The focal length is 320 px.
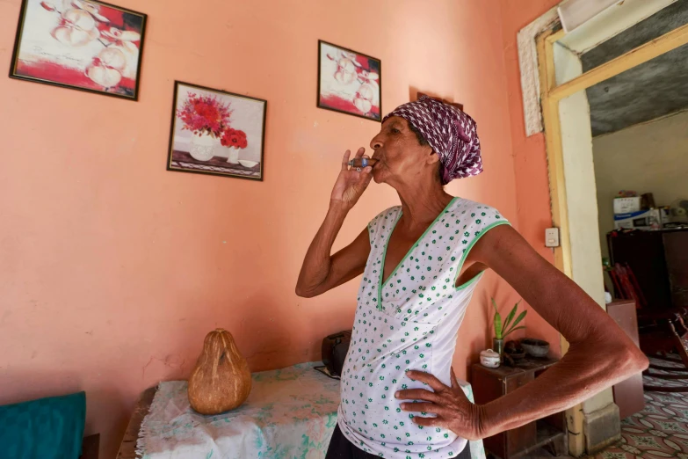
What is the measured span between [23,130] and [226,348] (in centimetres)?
111

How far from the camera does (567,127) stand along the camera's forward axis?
209 cm

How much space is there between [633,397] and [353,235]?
2369mm

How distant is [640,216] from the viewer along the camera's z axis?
4133 millimetres

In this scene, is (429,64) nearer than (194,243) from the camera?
No

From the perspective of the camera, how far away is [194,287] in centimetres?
139

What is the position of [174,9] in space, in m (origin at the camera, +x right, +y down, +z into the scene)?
(-0.78, -1.01, 1.45)

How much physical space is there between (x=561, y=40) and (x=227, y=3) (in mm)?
2105

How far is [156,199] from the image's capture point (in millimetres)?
1352

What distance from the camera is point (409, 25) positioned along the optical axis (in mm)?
2090

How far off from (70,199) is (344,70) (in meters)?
1.46

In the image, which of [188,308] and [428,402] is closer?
[428,402]

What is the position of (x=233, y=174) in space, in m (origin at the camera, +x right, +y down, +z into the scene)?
(-0.52, -0.26, 1.49)

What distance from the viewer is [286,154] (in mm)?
1634

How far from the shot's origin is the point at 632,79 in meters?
3.25

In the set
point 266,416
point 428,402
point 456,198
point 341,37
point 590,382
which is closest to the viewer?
point 590,382

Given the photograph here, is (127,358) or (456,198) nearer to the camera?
(456,198)

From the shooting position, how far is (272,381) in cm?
137

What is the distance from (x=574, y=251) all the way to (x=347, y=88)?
172 cm

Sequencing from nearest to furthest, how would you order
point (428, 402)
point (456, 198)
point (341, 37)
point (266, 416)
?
point (428, 402) → point (456, 198) → point (266, 416) → point (341, 37)

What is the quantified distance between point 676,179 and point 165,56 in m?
5.56

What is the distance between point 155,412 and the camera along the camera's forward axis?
1058 millimetres

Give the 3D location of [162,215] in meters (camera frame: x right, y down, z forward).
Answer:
(-0.78, -0.06, 1.36)
